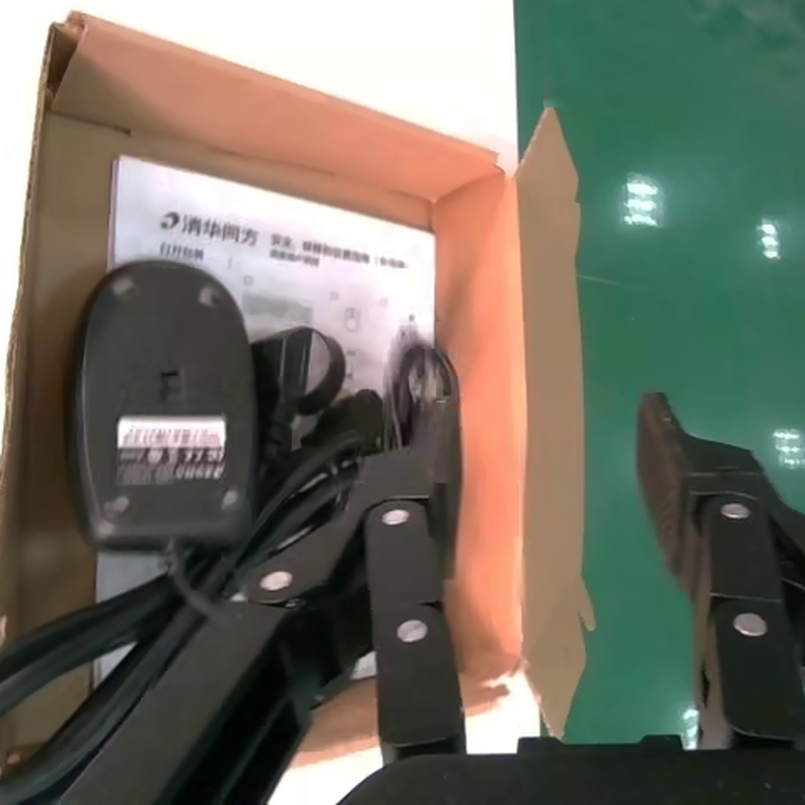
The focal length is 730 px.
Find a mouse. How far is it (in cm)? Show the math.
Position in the image: (165, 403)
Edge pixels: (165, 260), (165, 542)
Size in the image = 542 − 260 = 282 px
Physical size ≈ 9.4 cm
Depth = focal length × physical size ÷ size in the image = 730 × 9.4 ÷ 282 = 24.3 cm
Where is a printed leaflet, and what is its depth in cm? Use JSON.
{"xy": [296, 217], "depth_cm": 30.4}
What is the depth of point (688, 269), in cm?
177.0
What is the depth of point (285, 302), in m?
0.300
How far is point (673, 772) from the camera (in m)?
0.073
